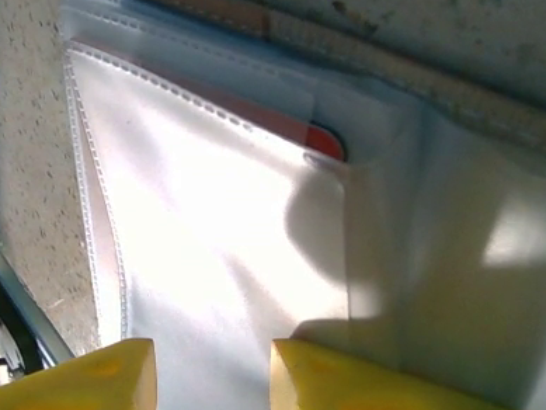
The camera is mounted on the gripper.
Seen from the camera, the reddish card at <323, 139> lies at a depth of 6.8 cm.
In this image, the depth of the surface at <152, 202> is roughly 10.3 cm.
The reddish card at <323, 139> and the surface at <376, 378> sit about 3.4 cm from each other.
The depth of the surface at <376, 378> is 7.8 cm.
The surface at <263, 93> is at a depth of 7.3 cm.
